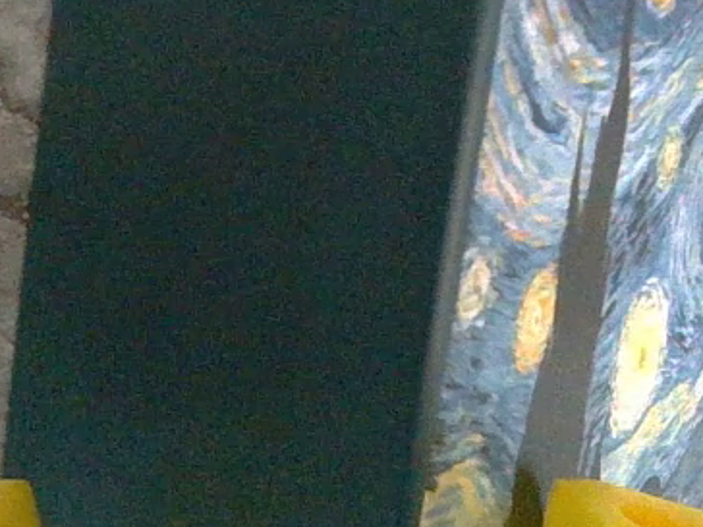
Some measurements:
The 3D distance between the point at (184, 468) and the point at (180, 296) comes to 20mm.
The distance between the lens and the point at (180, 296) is 89mm.
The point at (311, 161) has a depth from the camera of 77mm.
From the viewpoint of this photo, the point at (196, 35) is 88mm away.
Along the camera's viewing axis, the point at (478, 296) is 74mm out.
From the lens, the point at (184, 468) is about 88mm away.
